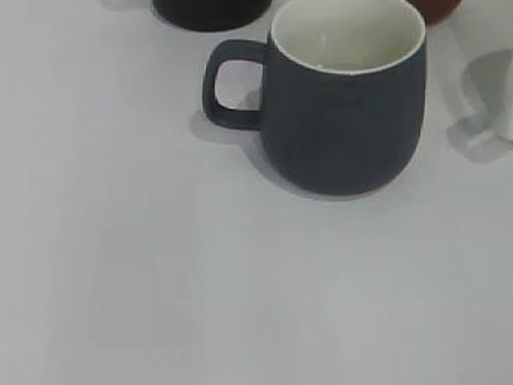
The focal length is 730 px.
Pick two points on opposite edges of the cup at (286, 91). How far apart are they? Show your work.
Physical span ≈ 12.2 cm
Edge pixels: (203, 91), (424, 91)
Span in the image = 424 − 203 = 221 px
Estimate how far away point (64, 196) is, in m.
0.41
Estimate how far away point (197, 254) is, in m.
0.38
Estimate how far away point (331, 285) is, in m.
0.36
